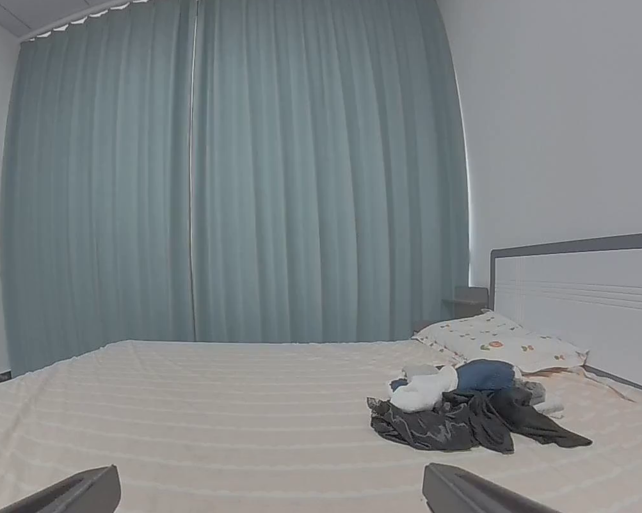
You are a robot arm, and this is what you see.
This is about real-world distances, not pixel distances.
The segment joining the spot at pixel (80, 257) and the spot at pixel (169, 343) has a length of one hundred two centimetres.
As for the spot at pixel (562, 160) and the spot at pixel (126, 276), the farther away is the spot at pixel (126, 276).
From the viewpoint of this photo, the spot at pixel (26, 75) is one hundred ninety-four centimetres away.
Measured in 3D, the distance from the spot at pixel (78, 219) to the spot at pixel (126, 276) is fifty-six centimetres.
